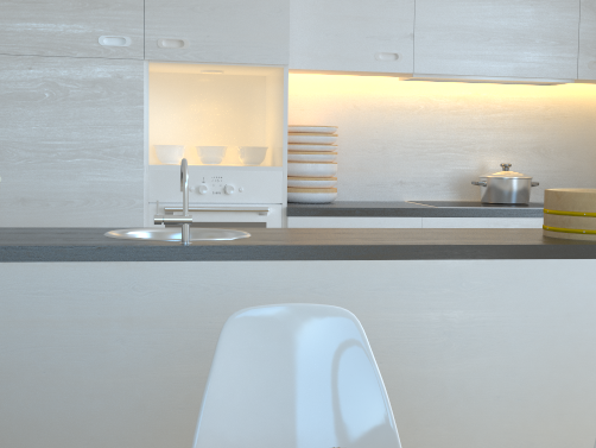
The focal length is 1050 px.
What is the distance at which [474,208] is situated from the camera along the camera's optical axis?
15.2 feet

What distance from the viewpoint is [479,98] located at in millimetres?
5221

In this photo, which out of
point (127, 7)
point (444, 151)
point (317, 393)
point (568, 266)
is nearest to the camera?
point (317, 393)

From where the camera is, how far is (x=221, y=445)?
1.91 metres

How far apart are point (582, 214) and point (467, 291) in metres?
0.46

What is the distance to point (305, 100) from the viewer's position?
5074mm

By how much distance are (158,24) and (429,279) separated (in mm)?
2083

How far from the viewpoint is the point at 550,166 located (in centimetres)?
531

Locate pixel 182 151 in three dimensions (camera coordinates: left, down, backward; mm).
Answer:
(509, -319, -4692)

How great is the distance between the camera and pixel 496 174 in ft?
16.5

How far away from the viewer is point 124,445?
8.69 feet

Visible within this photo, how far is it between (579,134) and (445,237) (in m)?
2.58

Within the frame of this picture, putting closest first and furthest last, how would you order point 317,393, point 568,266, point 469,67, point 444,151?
point 317,393
point 568,266
point 469,67
point 444,151

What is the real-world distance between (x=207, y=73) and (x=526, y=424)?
2.56m

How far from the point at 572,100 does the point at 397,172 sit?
99 centimetres

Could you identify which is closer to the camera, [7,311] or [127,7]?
[7,311]

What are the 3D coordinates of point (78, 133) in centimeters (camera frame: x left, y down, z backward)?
(89, -37, -434)

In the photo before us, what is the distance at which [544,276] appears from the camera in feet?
9.20

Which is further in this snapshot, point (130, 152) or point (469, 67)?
point (469, 67)

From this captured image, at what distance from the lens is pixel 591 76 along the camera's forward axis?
4.90 m

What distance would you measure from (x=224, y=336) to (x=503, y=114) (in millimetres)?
3574

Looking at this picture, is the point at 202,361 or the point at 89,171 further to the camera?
the point at 89,171

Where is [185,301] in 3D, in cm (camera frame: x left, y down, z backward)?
(28, 19, -265)
